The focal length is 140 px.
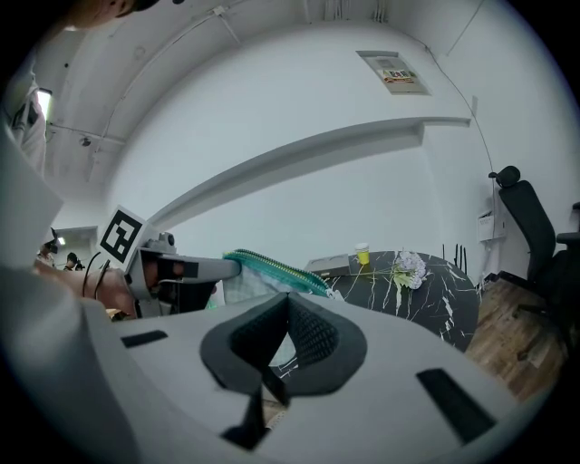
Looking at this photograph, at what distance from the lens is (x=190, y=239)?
3.587 feet

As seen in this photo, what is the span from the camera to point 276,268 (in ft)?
0.562

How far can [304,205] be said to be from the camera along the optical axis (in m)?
0.877

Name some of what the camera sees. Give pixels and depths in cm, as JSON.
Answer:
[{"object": "green zipper", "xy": [263, 265], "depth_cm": 17.5}]

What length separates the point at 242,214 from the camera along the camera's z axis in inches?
38.00

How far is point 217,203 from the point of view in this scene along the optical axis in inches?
39.40

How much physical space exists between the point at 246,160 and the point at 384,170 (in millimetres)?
897

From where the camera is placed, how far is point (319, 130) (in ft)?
2.216

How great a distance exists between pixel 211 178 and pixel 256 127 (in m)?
0.447

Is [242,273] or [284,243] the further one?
[284,243]

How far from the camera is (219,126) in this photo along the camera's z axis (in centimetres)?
79.7

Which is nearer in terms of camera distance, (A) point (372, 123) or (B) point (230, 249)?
(A) point (372, 123)

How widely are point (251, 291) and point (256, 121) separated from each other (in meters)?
0.973

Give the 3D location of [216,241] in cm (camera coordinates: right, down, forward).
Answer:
(-59.4, 10.7, 103.1)

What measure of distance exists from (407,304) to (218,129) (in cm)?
136.7

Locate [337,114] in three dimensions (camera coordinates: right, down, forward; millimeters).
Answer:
(285, -671, 645)

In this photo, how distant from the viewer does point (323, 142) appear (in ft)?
2.572
